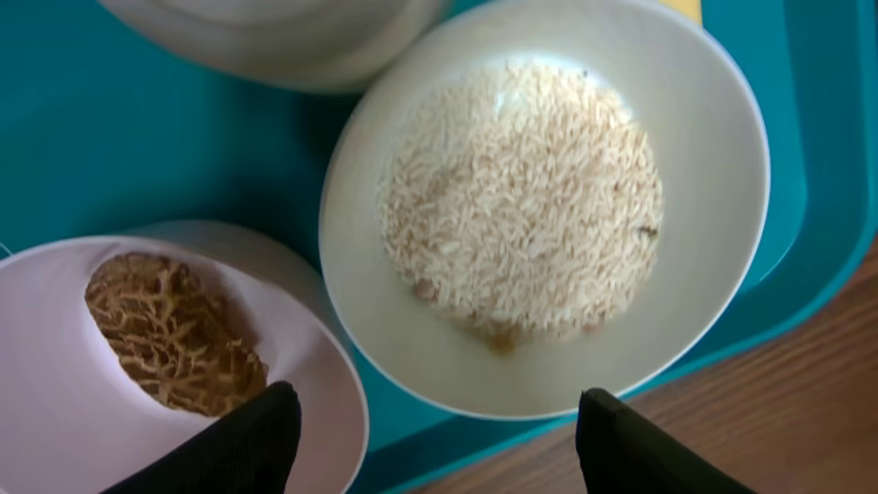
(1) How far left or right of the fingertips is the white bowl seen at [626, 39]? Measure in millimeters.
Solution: The lateral move that lines the hand up with the white bowl seen at [626, 39] is 47 millimeters to the right.
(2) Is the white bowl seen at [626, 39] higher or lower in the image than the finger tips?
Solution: The white bowl seen at [626, 39] is higher in the image.
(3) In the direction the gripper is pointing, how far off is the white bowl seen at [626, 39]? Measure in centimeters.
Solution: In the pointing direction, the distance still to close between the jaws and the white bowl seen at [626, 39] is 5.0 centimeters.
